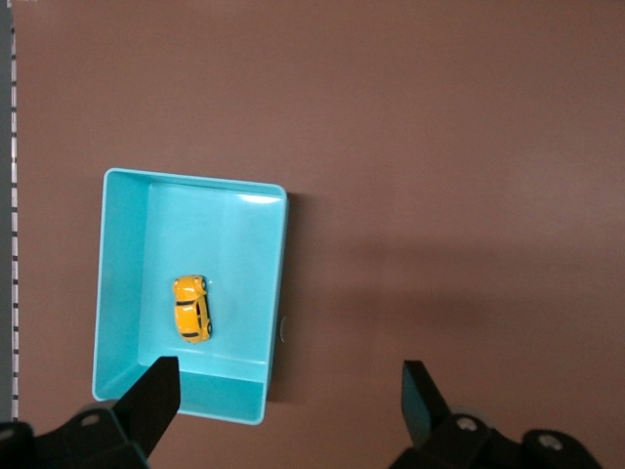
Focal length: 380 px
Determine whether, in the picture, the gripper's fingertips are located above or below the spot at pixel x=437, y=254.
The gripper's fingertips appear below the spot at pixel x=437, y=254 in the picture.
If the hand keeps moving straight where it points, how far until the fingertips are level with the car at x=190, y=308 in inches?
Around 15.7in to go.
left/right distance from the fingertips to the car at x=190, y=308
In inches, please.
It comes to 7.0in left.
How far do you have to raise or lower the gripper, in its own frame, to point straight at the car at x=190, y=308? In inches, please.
The gripper should go 3.1in down.
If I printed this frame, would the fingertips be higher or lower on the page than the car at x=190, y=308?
The fingertips are lower in the frame.
